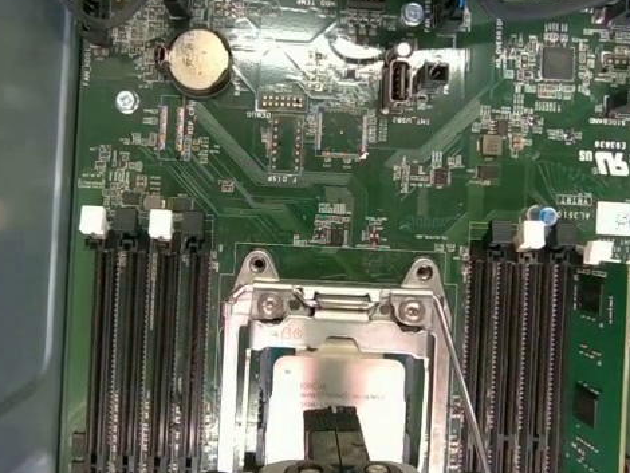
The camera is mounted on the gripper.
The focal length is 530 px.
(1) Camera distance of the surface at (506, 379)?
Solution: roughly 18.1cm
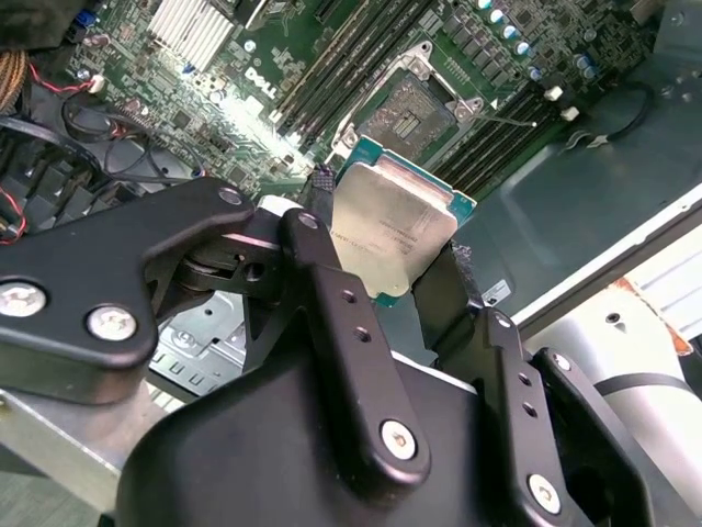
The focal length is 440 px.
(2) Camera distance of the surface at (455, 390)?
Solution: roughly 9.0cm
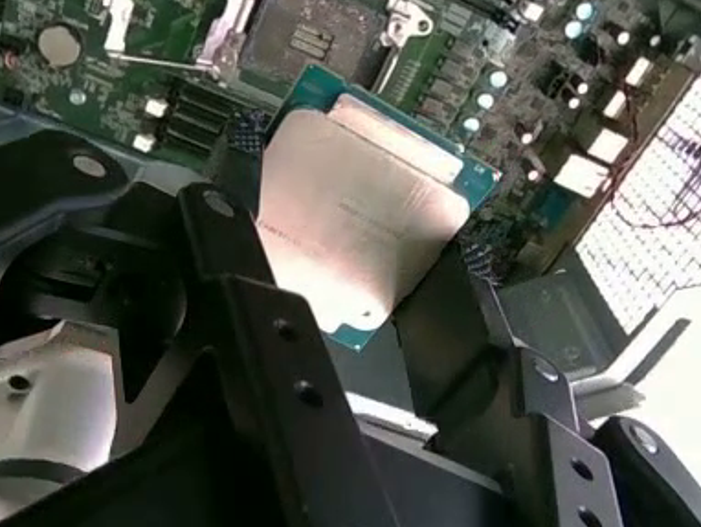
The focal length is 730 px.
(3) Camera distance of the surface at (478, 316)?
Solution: roughly 13.4cm
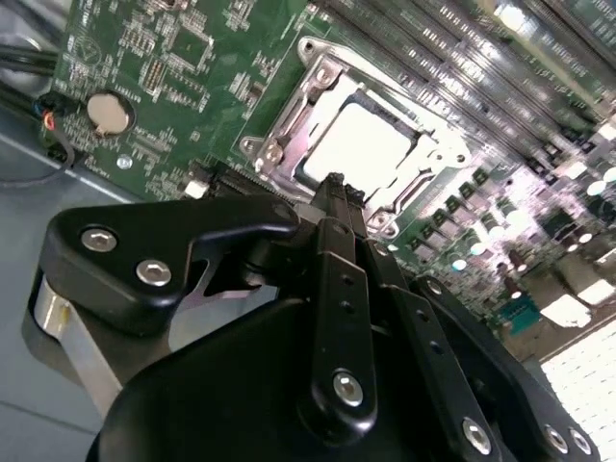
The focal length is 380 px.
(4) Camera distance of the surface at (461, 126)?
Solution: roughly 18.6cm
